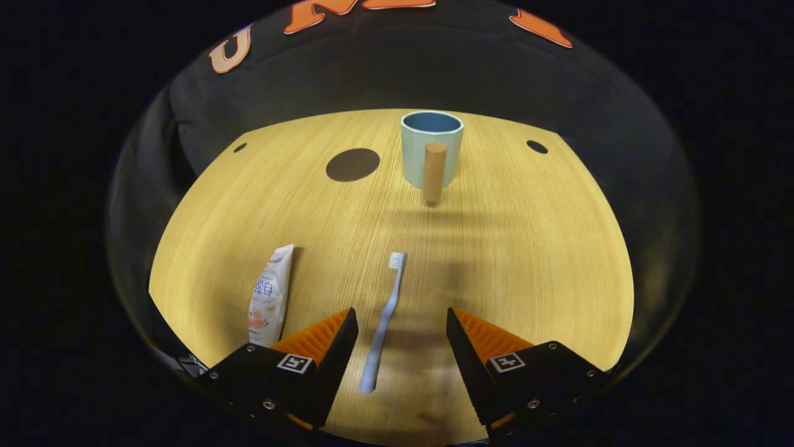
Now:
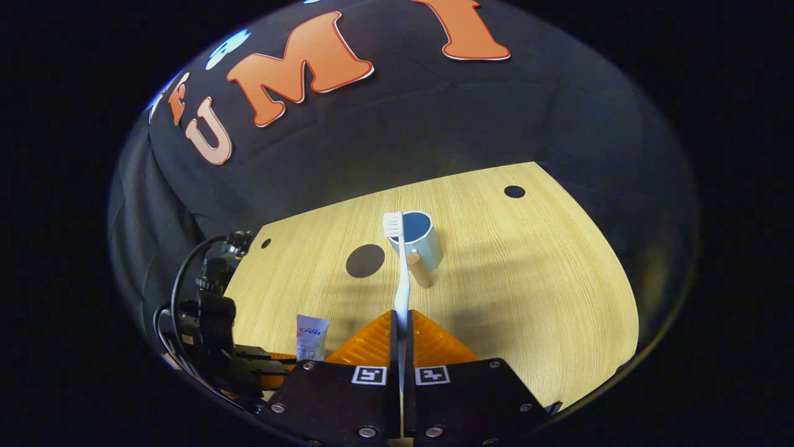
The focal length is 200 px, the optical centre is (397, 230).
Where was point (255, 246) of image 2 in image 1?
[227, 151]
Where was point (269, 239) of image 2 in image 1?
[245, 144]
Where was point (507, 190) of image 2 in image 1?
[530, 143]
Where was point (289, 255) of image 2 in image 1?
[261, 158]
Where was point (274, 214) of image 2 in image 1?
[259, 120]
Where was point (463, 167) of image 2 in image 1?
[487, 110]
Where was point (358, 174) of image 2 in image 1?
[371, 85]
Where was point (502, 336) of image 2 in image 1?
[520, 289]
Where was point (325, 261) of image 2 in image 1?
[301, 162]
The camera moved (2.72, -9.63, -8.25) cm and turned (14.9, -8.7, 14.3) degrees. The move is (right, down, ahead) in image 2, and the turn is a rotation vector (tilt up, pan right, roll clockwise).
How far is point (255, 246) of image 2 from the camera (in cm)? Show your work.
In image 1: (227, 151)
Lens distortion: too large to triangulate
Depth ≈ 68.0 cm
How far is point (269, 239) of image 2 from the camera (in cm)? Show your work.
In image 1: (245, 144)
Lens distortion: too large to triangulate
Depth ≈ 66.4 cm
